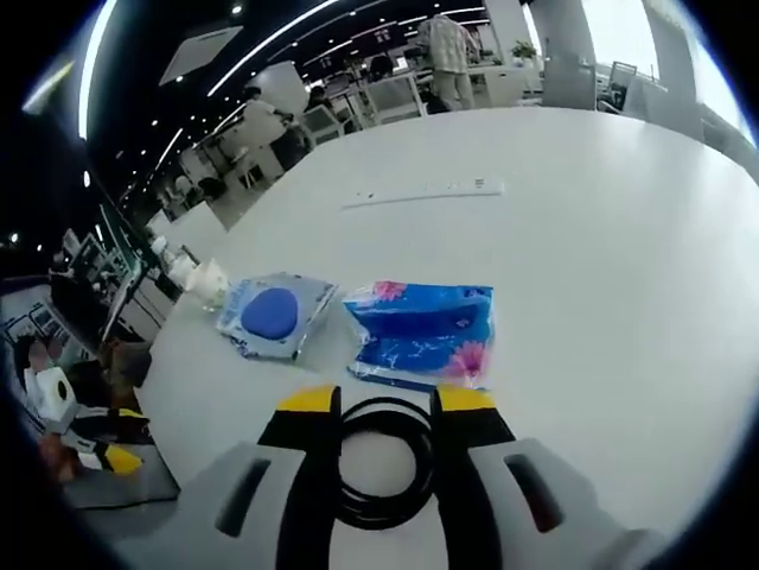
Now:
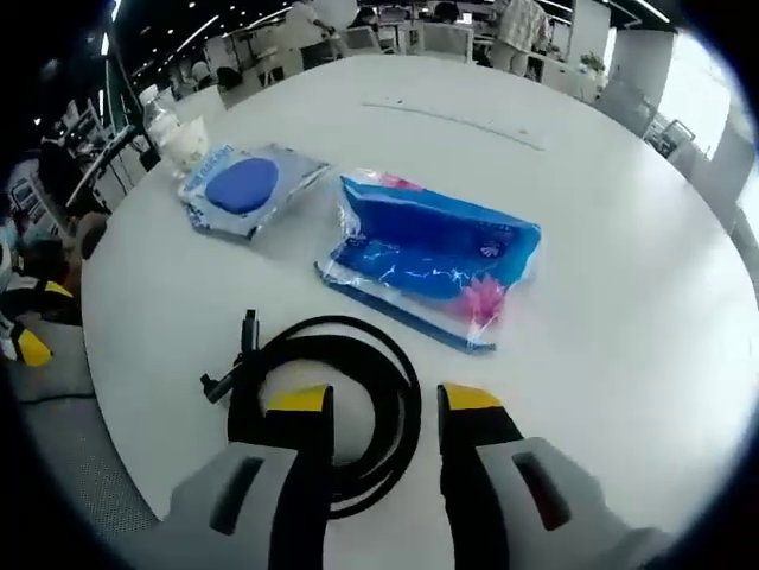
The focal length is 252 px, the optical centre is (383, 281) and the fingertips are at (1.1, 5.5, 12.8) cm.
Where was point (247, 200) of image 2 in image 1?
[279, 327]
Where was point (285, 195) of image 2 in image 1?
[308, 320]
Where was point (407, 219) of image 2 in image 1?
[399, 320]
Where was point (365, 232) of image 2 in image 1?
[375, 334]
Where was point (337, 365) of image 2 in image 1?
[380, 430]
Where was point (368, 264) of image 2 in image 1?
[383, 358]
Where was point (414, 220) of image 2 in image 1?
[404, 320]
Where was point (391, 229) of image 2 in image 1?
[392, 329]
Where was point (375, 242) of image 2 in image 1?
[384, 340]
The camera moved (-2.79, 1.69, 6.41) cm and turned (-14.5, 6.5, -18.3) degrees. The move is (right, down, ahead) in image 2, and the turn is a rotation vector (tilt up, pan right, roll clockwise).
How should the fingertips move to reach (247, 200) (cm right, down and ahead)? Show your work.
Match in image 1: (279, 327)
Lens distortion: too large to triangulate
Depth ≈ 20.3 cm
Right of the camera ≈ -12.9 cm
Down from the camera ≈ -7.7 cm
Offset = (right, down, depth) − fingertips = (-12.9, -7.7, 20.3) − (1.1, 5.5, 12.8) = (-14.0, -13.2, 7.5) cm
Would closing now pinch that exact spot? no
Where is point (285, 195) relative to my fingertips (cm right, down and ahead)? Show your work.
Match in image 1: (308, 320)
Lens distortion: too large to triangulate
Depth ≈ 19.4 cm
Right of the camera ≈ -8.4 cm
Down from the camera ≈ -7.4 cm
Offset = (right, down, depth) − fingertips = (-8.4, -7.4, 19.4) − (1.1, 5.5, 12.8) = (-9.5, -12.9, 6.6) cm
Would closing now pinch that exact spot? no
